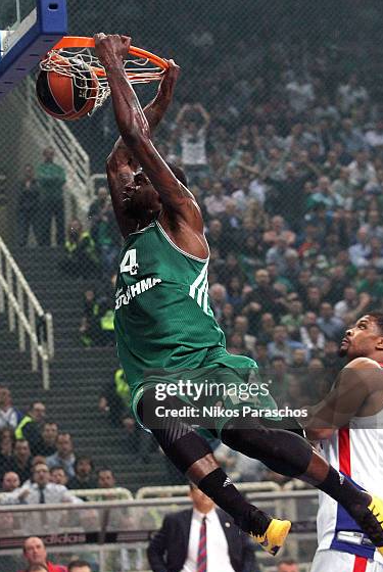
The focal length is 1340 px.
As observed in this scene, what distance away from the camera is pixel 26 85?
454 inches

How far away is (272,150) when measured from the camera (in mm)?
12353

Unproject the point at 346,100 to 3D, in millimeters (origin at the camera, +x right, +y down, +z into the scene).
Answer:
(1495, -1785, 12872)

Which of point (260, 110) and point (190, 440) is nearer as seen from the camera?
point (190, 440)

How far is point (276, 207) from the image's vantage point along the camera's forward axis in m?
12.2

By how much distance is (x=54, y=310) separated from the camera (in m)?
11.3

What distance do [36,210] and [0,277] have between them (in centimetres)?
78

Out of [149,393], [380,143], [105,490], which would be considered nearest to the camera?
[149,393]

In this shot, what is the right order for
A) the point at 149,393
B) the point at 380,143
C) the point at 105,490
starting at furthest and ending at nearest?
the point at 380,143 → the point at 105,490 → the point at 149,393

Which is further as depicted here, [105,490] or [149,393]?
[105,490]

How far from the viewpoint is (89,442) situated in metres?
10.8

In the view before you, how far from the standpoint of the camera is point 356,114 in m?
12.8

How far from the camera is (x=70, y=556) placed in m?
9.75

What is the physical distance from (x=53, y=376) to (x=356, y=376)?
5196mm

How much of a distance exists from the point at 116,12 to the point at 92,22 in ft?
0.76

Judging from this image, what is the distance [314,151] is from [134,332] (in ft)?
22.1

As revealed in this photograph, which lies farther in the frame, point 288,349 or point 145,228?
point 288,349

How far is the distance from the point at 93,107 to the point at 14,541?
13.4ft

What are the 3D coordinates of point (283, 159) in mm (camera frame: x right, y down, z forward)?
(851, -1168, 12368)

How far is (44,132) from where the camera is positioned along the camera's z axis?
37.8 ft

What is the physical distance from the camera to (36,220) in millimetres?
11369

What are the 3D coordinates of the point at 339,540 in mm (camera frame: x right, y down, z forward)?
(685, 1179, 6169)

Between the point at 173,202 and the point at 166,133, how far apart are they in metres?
6.06
